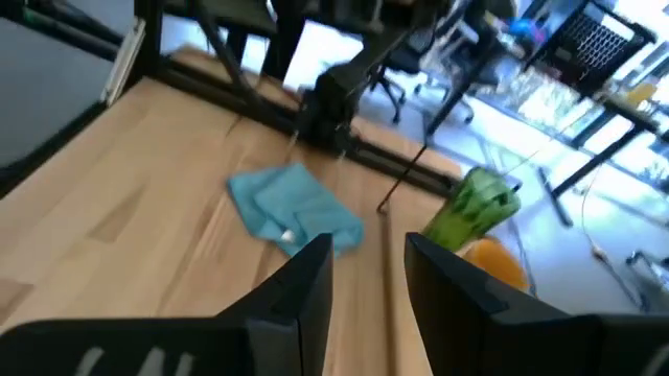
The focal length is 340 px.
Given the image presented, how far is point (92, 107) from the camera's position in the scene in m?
0.55

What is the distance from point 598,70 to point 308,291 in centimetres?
275.7

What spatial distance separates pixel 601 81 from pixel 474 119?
1.53 meters

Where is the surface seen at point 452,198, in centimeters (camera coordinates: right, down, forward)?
(17.6, 1.6, 54.5)

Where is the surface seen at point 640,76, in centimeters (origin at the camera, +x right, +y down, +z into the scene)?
(230.6, -87.2, 261.0)

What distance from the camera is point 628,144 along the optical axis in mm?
2854

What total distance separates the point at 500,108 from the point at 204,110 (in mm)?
3859

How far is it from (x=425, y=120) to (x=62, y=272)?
3076 mm

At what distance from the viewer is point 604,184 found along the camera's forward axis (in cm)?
415.3

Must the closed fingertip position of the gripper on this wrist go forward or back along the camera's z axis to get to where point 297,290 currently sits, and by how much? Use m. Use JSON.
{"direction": "back", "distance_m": 0.042}

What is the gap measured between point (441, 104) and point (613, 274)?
2.09 m

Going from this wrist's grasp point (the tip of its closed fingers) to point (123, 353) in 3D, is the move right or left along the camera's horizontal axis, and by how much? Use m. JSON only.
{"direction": "left", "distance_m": 0.033}

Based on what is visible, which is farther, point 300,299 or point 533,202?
point 533,202

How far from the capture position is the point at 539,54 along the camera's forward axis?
2.10 metres

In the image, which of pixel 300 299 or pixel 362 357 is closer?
pixel 300 299

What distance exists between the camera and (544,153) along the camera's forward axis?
3.96m

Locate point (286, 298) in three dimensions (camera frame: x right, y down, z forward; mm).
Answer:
(-10, 21, 64)

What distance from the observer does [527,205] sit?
298.7 cm

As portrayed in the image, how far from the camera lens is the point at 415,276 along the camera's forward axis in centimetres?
9.4

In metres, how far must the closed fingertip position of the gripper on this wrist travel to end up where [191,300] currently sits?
0.39

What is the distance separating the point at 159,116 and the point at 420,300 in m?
0.64

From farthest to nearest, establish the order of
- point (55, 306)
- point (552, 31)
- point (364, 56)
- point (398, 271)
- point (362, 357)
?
point (552, 31)
point (364, 56)
point (398, 271)
point (362, 357)
point (55, 306)

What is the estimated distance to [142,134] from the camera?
558mm

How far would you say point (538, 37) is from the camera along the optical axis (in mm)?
2381

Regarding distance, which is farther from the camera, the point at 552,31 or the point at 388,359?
the point at 552,31

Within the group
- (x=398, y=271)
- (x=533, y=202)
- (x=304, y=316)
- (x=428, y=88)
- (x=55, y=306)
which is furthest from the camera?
(x=428, y=88)

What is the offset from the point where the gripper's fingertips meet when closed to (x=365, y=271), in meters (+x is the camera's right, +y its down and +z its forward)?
(0.028, 0.118, 0.457)
